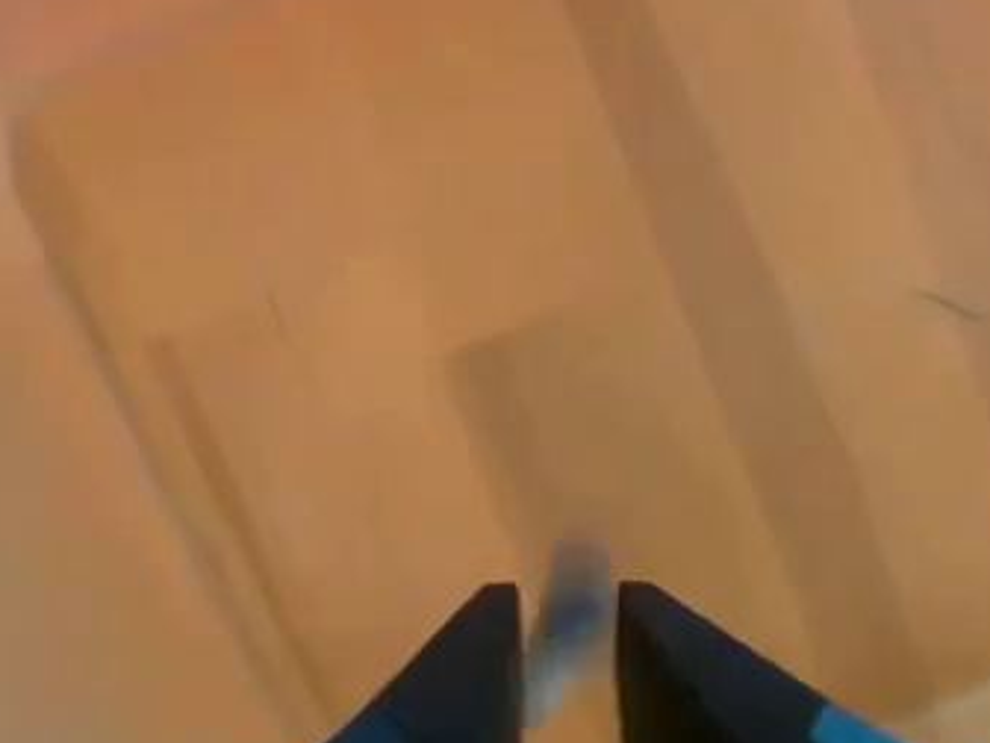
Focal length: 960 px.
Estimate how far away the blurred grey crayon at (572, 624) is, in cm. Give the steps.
Real size ≈ 3.7 cm
Opposite edges: (545, 724), (596, 539)
Size in the image = √((596 - 545)² + (724 - 539)²) = 192 px
Depth = focal length × real size / size in the image = 960 × 3.7 / 192 = 18.5 cm
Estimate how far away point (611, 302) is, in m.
0.169
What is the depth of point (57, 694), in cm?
18.1
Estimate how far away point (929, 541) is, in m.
0.176
